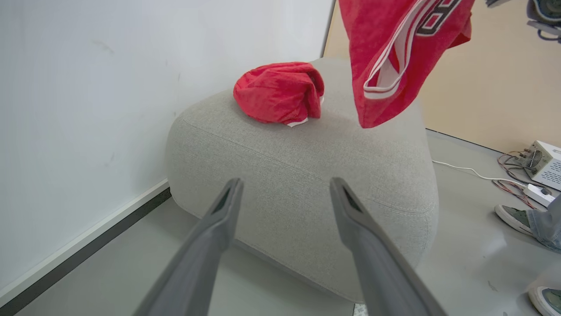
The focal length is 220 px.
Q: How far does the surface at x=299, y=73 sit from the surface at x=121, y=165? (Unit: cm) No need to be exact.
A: 45 centimeters
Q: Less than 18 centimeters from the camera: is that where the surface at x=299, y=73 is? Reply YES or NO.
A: NO
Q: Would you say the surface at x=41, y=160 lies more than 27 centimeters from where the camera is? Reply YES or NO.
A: YES
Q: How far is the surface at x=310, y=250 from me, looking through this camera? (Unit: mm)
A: 384 millimeters
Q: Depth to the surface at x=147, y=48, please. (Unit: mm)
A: 450 millimeters
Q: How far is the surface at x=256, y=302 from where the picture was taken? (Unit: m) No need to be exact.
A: 0.46 meters
